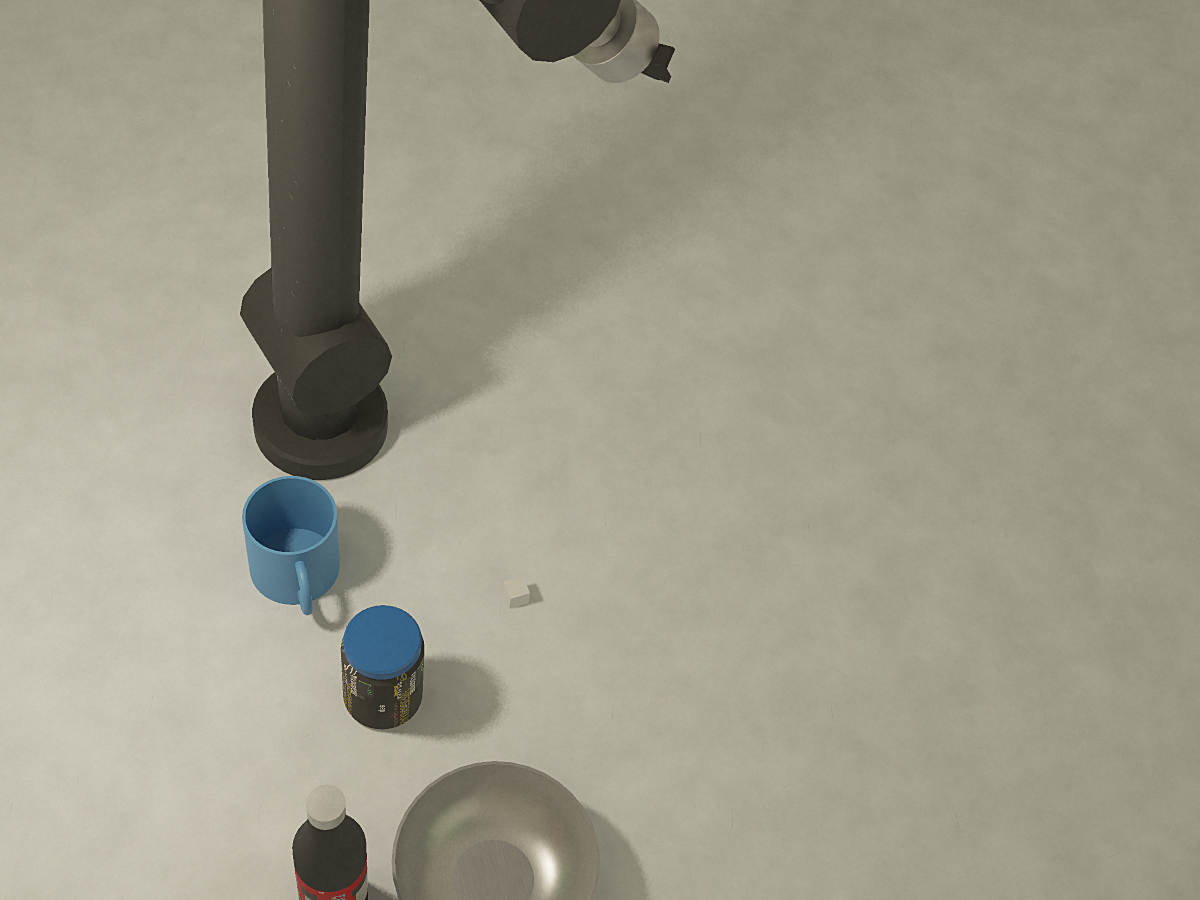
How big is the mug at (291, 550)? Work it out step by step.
Actual span ≈ 12.7 cm
Opposite edges: (287, 476), (294, 604)
Span in pixels = √((294 - 287)² + (604 - 476)²) = 128 px
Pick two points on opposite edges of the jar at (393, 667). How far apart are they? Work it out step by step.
Actual span ≈ 7.4 cm
Opposite edges: (341, 667), (423, 667)
Span in pixels = 423 - 341 = 82 px
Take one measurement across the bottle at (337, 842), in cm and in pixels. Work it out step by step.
Actual span ≈ 5.7 cm
Opposite edges: (293, 842), (365, 842)
Span in pixels = 365 - 293 = 72 px
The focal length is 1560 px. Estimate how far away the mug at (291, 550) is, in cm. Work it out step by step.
Depth = focal length · actual span / span in pixels = 1560 · 12.7 / 128 = 154.8 cm
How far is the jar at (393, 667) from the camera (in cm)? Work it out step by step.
Depth = focal length · actual span / span in pixels = 1560 · 7.4 / 82 = 140.8 cm
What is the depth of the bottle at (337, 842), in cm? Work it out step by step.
Depth = focal length · actual span / span in pixels = 1560 · 5.7 / 72 = 123.5 cm
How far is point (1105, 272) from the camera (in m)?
1.939
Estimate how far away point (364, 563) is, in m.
1.585
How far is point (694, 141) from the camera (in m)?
1.990
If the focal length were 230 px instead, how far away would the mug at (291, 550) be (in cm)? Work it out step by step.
Depth = focal length · actual span / span in pixels = 230 · 12.7 / 128 = 22.8 cm
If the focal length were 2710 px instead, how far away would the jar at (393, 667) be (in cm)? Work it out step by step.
Depth = focal length · actual span / span in pixels = 2710 · 7.4 / 82 = 244.6 cm
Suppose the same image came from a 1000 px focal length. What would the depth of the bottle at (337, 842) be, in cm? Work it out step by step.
Depth = focal length · actual span / span in pixels = 1000 · 5.7 / 72 = 79.2 cm
